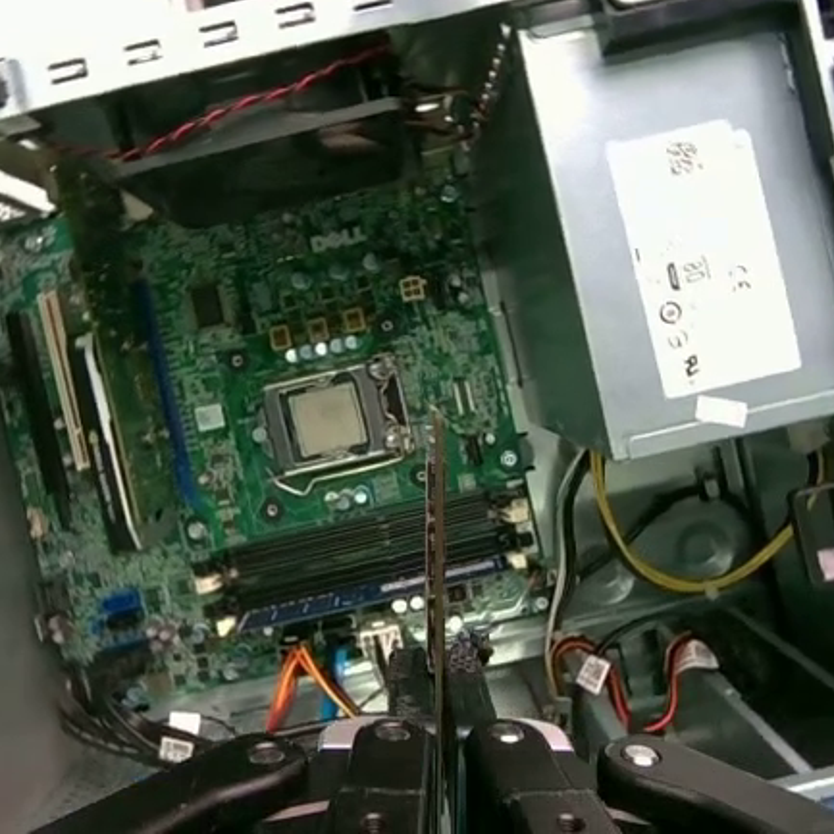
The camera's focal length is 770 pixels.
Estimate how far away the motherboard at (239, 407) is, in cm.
37.6
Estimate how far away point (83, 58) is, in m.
0.214
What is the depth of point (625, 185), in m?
0.229
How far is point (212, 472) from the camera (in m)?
0.373
